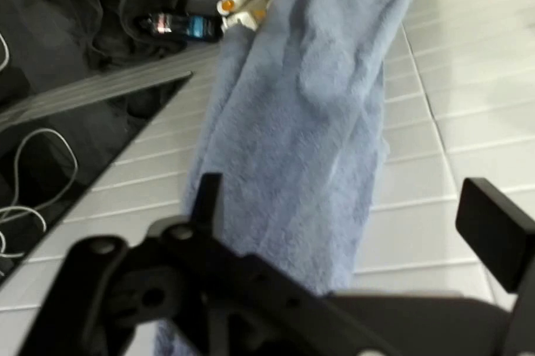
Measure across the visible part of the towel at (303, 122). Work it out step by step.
Real size ≈ 17.8 cm
Edge pixels: (210, 98), (383, 143)
Size in pixels = √((383 − 210)² + (143 − 98)²) = 179 px
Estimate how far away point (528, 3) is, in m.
0.71
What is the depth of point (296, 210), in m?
0.24
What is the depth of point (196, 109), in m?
0.84
